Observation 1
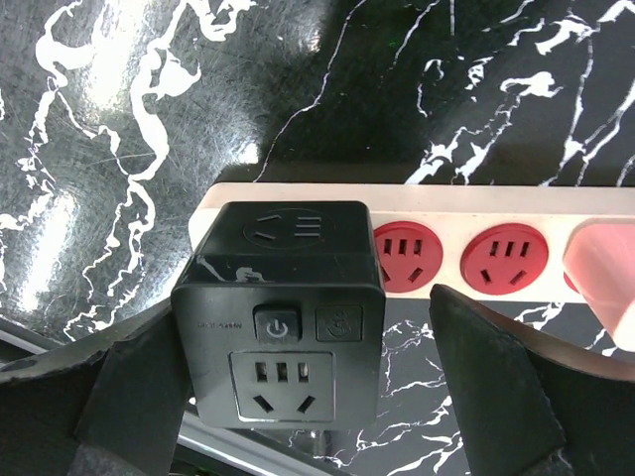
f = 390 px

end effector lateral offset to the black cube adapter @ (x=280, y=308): 0.009 metres left
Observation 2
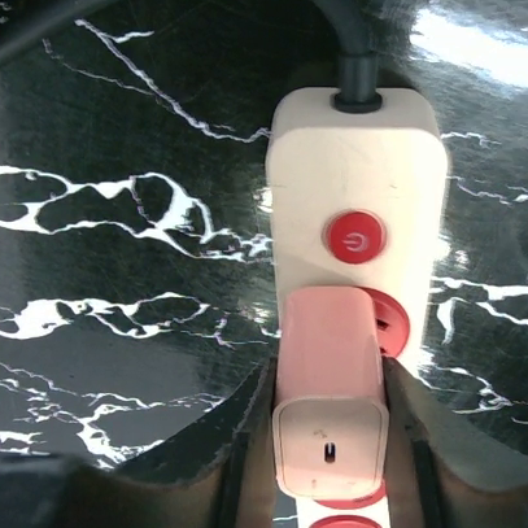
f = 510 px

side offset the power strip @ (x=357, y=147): 0.007 metres right
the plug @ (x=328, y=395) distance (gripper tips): 0.029 metres
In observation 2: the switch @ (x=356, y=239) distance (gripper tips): 0.039 metres
